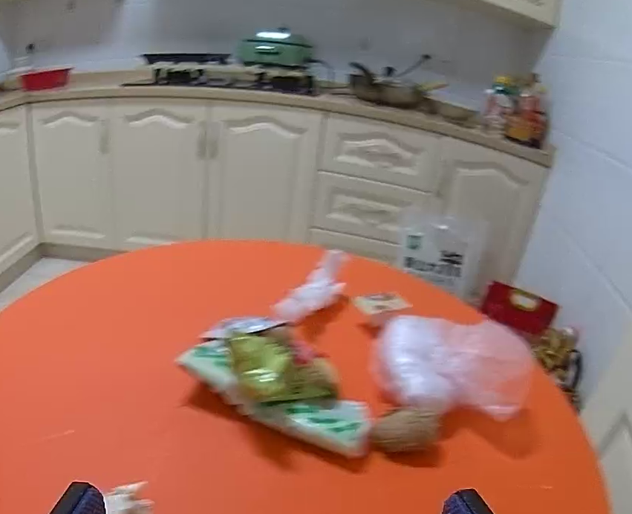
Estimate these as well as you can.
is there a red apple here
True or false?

false

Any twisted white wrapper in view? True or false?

true

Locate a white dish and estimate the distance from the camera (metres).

There isn't a white dish in this view.

